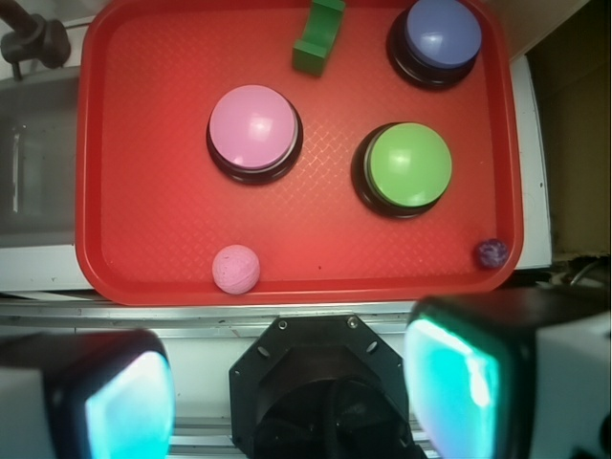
Find out if the red tray at (105, 191) is farther than 20 cm from the camera
(yes/no)

yes

Find out if the spot at pixel (324, 224) is farther than 20 cm from the camera
(yes/no)

yes

Find out if the spot at pixel (399, 310) is farther than 70 cm from the camera
(yes/no)

no

Find out if the spot at pixel (63, 140) is farther than 80 cm from the camera
(yes/no)

no

Find out if the spot at pixel (373, 304) is farther than 40 cm from the camera
(yes/no)

no

Find out if the spot at pixel (54, 163) is farther than 14 cm from the camera
(yes/no)

yes

How much distance separates the camera from the spot at pixel (199, 131)? [centimetres]

31.6 cm

